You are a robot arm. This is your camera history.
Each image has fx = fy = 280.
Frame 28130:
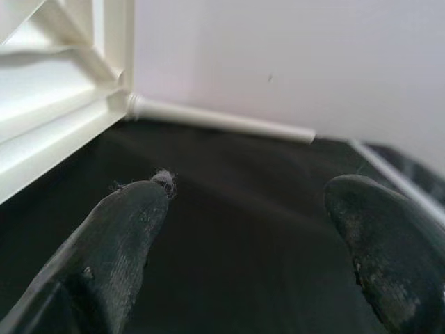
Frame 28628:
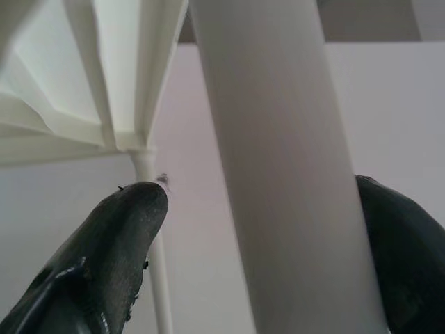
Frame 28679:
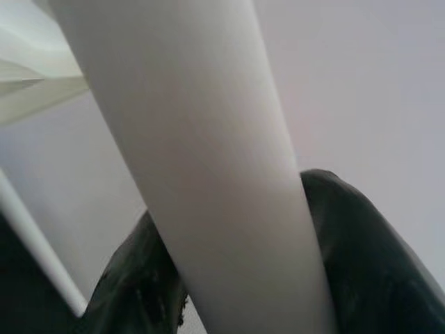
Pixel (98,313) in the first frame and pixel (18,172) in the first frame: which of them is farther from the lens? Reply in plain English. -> Of pixel (98,313) in the first frame and pixel (18,172) in the first frame, the one sitting further away is pixel (18,172) in the first frame.
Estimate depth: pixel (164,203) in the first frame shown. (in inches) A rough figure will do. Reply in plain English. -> The camera depth at pixel (164,203) in the first frame shown is 4 inches.
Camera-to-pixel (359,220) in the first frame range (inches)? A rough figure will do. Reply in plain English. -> Looking through the camera, pixel (359,220) in the first frame is about 3 inches away.
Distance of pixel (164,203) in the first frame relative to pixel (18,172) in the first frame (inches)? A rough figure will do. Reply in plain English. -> Measured point to point, pixel (18,172) in the first frame and pixel (164,203) in the first frame are 9 inches apart.
